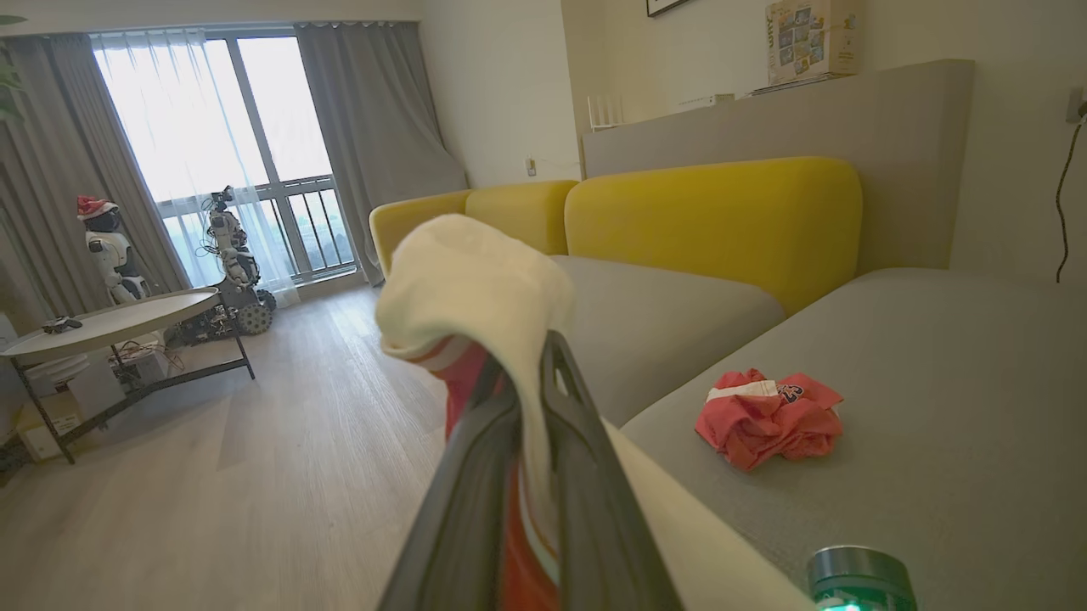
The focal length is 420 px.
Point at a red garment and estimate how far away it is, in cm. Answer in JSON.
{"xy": [757, 427], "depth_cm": 49.0}
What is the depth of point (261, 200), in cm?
322.3
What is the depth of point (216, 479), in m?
1.285
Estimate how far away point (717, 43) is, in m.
1.734
